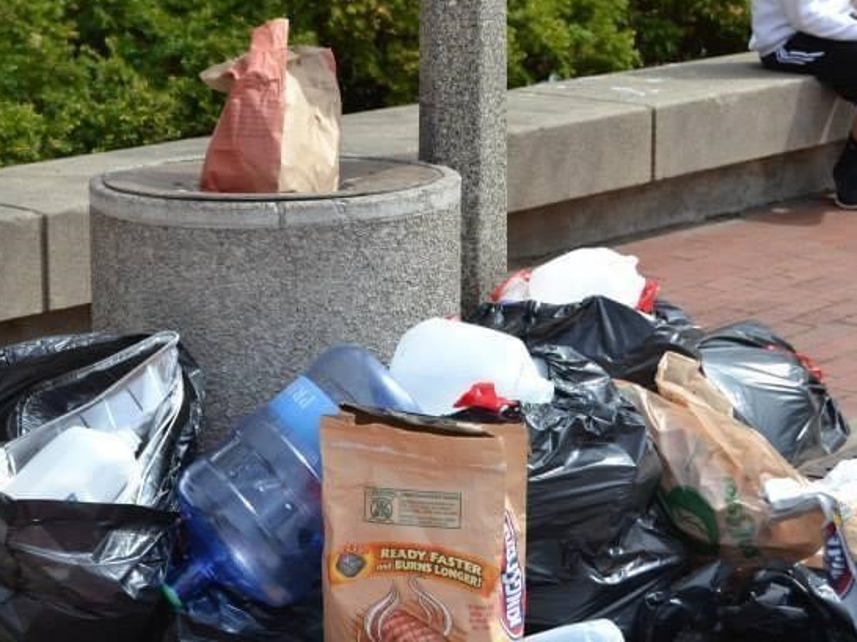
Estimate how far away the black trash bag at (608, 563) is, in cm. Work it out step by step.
Edge pixels: (528, 557), (690, 557)
Physical size ≈ 30.5 cm
Size in the image = 690 - 528 = 162 px
Focal length ≈ 2070 px
Depth = focal length · physical size / size in the image = 2070 · 30.5 / 162 = 389.7 cm
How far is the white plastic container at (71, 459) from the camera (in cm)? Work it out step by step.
Edge pixels: (17, 471), (138, 478)
Physical size ≈ 22.5 cm
Size in the image = √((138 - 17)² + (478 - 471)²) = 121 px
Depth = focal length · physical size / size in the image = 2070 · 22.5 / 121 = 384.9 cm
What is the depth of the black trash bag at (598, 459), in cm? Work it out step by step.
Edge pixels: (577, 352), (587, 548)
Physical size ≈ 37.1 cm
Size in the image = √((587 - 577)² + (548 - 352)²) = 196 px
Depth = focal length · physical size / size in the image = 2070 · 37.1 / 196 = 391.8 cm
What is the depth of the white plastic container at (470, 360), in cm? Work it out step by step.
Edge pixels: (389, 372), (532, 356)
Physical size ≈ 29.0 cm
Size in the image = √((532 - 389)² + (372 - 356)²) = 144 px
Depth = focal length · physical size / size in the image = 2070 · 29.0 / 144 = 416.9 cm
